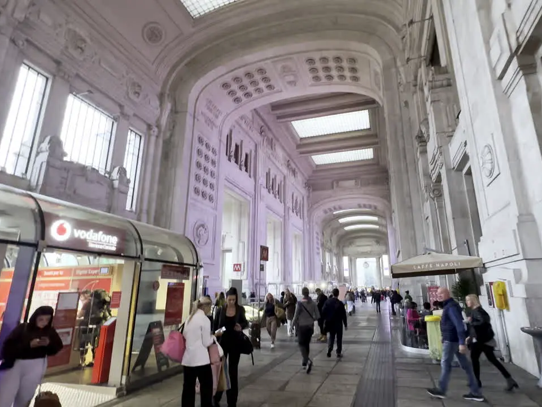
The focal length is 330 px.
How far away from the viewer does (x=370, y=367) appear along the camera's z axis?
6.16m

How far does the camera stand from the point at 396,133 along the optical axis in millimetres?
14437

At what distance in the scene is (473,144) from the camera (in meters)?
6.53

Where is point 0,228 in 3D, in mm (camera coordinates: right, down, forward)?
(-3133, 287, 4183)

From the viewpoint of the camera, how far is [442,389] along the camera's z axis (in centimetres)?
412

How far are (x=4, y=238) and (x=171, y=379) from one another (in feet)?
11.6

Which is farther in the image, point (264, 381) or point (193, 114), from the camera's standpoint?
point (193, 114)

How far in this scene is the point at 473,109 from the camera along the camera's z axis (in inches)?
255

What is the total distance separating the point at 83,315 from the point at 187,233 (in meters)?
8.73

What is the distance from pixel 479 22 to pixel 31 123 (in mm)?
11484

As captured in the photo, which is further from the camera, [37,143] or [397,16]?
[397,16]

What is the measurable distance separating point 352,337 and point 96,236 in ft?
27.0

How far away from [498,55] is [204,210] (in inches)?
552

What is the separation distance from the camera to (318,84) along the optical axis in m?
18.8

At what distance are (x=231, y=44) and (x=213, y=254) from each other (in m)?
10.3

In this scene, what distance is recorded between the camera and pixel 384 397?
174 inches

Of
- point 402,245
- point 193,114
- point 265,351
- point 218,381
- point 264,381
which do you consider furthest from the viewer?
point 193,114

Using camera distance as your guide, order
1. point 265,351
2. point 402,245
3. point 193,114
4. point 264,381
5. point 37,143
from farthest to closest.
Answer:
point 193,114 > point 402,245 > point 37,143 > point 265,351 > point 264,381

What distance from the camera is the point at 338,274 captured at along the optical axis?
57199 millimetres

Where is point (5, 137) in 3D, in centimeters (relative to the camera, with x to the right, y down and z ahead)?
(-695, -175, 946)

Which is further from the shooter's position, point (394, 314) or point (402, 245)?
point (394, 314)

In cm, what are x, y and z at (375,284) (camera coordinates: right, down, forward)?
(2479, 1905, 7735)

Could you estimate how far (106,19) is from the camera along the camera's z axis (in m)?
12.5
